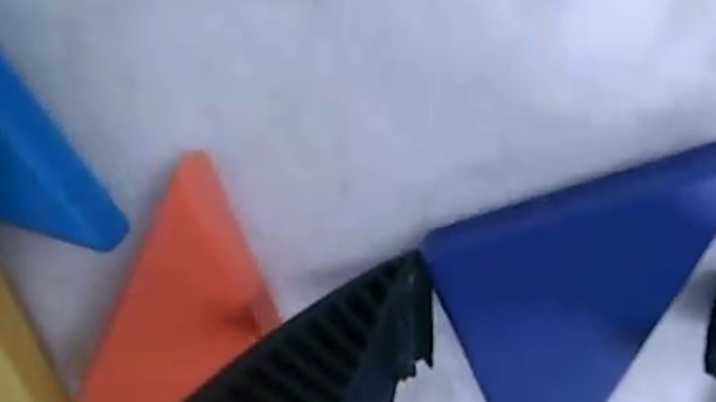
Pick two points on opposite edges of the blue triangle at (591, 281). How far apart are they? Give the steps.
True size ≈ 2.9 cm
Edges: (488, 213), (656, 324)
Apparent size = √((656 − 488)² + (324 − 213)²) = 201 px
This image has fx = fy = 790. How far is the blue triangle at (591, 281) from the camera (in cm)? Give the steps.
Distance = focal length × true size ÷ apparent size = 790 × 2.9 ÷ 201 = 11.4 cm
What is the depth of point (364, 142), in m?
0.107
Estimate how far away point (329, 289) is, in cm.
11.7
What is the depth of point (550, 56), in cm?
10.1
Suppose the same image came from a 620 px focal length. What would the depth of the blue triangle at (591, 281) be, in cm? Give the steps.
Distance = focal length × true size ÷ apparent size = 620 × 2.9 ÷ 201 = 8.9 cm
